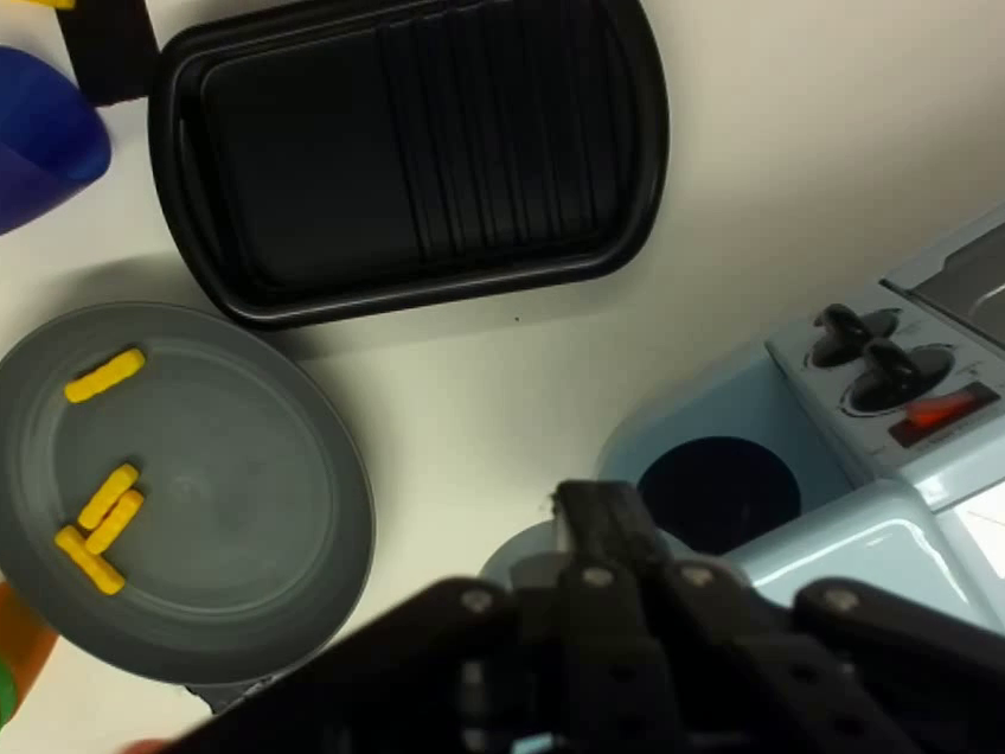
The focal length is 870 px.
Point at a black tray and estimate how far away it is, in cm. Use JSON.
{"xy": [404, 155], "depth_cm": 47.0}
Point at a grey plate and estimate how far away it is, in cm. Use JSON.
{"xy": [238, 474], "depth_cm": 55.3}
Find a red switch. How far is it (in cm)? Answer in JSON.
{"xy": [941, 410], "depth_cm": 29.7}
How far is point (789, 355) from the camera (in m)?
0.427
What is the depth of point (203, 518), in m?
0.568
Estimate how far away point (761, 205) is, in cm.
45.6
